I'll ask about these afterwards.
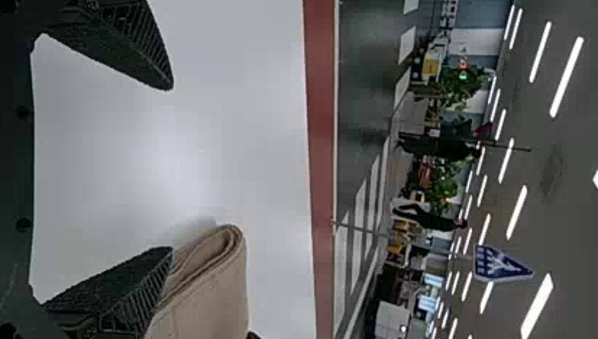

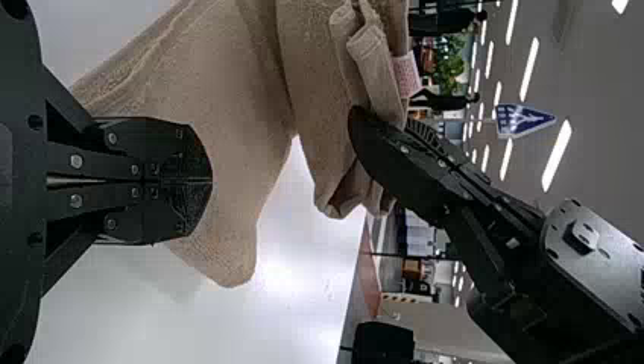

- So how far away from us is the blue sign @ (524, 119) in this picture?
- 2.99 meters.
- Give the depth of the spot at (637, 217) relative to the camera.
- 2.99 meters.
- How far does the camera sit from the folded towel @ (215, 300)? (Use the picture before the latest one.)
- 0.36 meters.
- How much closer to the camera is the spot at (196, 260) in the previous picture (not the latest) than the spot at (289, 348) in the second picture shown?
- 0.08 meters.
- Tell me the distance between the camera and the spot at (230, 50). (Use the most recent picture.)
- 0.22 meters.
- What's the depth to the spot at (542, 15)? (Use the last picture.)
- 5.33 meters.
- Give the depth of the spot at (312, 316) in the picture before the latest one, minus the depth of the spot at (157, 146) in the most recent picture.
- 0.71 meters.
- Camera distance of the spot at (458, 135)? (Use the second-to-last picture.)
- 6.28 meters.
